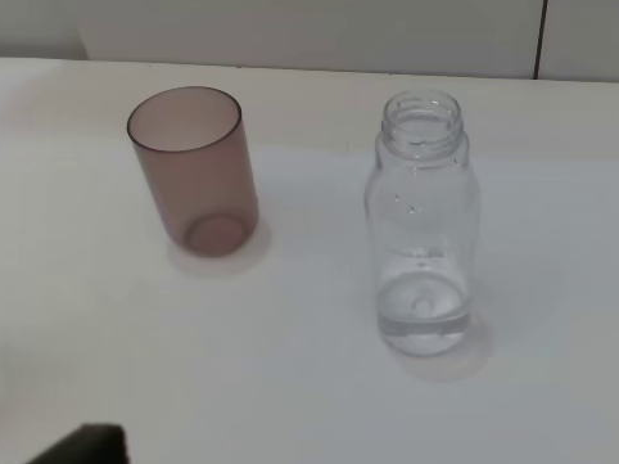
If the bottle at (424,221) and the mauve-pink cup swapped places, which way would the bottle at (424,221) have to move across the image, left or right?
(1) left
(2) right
(1) left
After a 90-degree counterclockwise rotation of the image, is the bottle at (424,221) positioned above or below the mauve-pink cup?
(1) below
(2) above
(2) above
